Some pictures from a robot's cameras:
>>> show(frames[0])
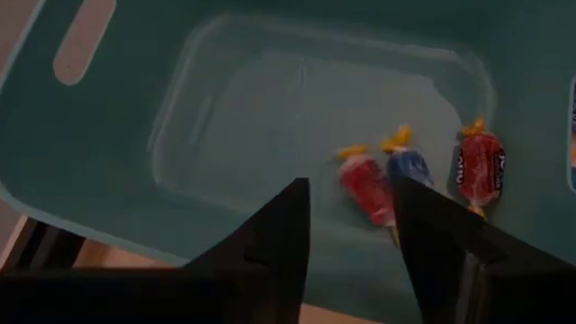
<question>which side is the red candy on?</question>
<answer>right</answer>
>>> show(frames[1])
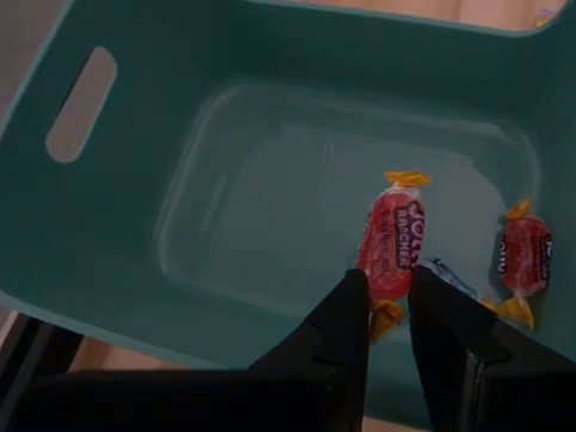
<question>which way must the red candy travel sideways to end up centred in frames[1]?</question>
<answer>left</answer>
